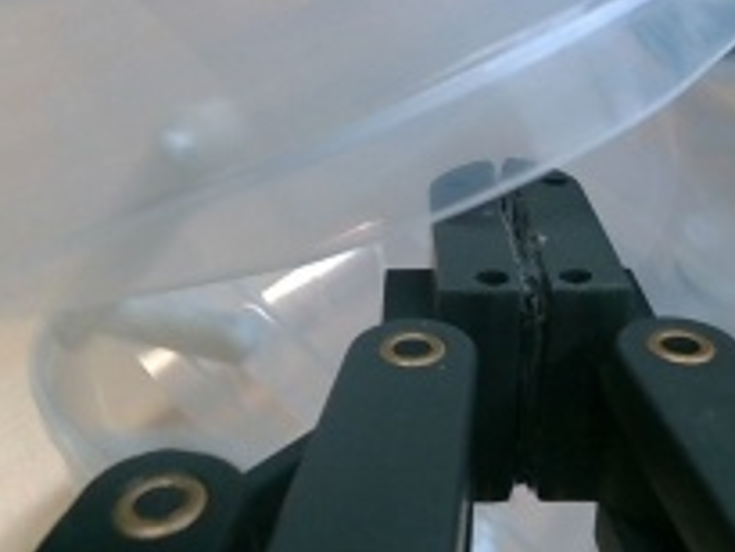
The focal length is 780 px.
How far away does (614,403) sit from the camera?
7.7cm

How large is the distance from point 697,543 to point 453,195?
62 millimetres

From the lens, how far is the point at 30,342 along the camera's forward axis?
329 millimetres

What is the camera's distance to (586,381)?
85mm

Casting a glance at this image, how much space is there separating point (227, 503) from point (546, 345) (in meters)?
0.04

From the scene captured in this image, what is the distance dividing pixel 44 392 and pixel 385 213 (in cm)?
23.5

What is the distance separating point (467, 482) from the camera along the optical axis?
0.06 m

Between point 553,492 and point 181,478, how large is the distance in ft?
0.15

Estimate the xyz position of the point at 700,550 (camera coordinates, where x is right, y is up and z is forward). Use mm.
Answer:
(26, -21, 59)

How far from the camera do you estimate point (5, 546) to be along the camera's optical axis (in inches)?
11.02

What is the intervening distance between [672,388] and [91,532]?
0.162 ft

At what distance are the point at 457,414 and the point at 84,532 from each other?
3.0 cm

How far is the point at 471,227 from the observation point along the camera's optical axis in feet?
0.33

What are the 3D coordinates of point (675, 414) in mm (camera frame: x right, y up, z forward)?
(27, -12, 66)

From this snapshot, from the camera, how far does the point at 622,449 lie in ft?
0.27

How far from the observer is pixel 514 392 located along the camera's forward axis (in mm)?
87

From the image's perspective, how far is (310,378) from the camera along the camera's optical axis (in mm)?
331

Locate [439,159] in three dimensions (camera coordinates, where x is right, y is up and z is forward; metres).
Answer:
(0.011, 0.018, 0.116)
